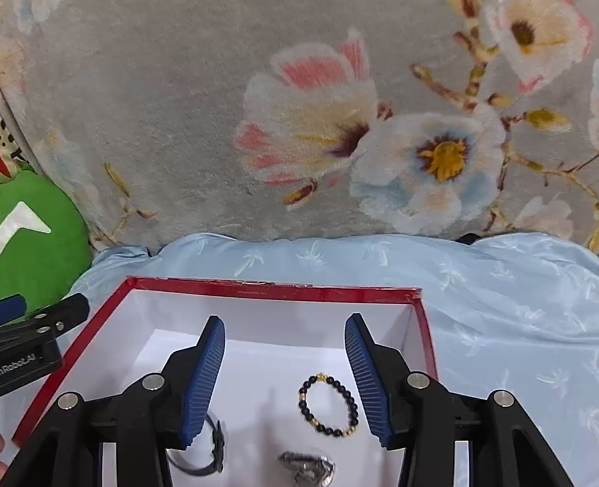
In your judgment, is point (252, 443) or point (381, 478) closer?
point (381, 478)

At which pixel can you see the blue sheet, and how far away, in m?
[526, 335], 0.274 m

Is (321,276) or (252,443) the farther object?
(321,276)

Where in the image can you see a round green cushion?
(14, 239)

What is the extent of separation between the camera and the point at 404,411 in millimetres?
68

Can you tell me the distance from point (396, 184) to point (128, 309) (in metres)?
0.37

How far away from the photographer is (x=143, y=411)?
61 millimetres

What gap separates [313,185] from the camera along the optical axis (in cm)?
39.6

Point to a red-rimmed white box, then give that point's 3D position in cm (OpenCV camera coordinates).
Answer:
[272, 289], at (-2.5, 4.4, 28.8)

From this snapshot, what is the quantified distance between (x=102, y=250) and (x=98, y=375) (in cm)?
35.7

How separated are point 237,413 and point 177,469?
0.09 m

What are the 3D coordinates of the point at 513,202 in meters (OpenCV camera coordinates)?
(0.317, -0.062, 0.363)

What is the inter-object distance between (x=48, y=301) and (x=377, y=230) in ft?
1.99

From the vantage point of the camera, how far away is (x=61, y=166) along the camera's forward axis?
41.1 centimetres

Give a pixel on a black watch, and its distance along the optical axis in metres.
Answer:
(207, 454), 0.219 metres

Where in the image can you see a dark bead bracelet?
(328, 403)

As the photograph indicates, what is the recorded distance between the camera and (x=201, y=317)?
0.33 m

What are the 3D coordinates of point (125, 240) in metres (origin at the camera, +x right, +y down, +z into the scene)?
(-0.330, -0.008, 0.508)

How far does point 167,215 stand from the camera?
1.494 ft

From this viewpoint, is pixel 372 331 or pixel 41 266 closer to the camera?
pixel 372 331

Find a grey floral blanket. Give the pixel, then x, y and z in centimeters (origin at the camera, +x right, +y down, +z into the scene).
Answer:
[307, 91], at (1.0, -16.7, 30.4)

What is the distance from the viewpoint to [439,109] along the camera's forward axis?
29.5 cm

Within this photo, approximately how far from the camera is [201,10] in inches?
9.49
